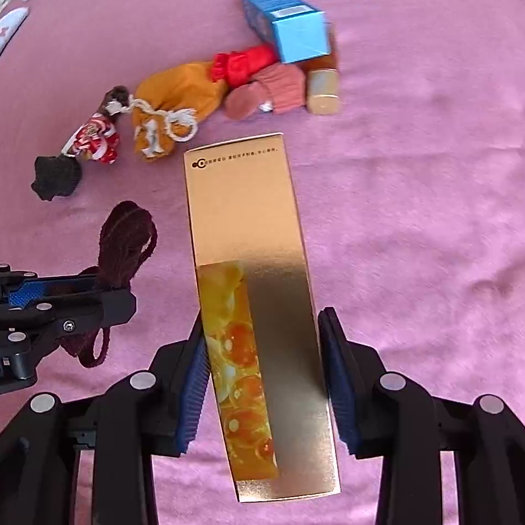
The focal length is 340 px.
the gold carton @ [258, 314] real width: 3.3 cm.
the gold carton @ [258, 314] to the blue box @ [291, 26] dist: 26.2 cm.
depth of the gold carton @ [258, 314]: 10.0 cm.
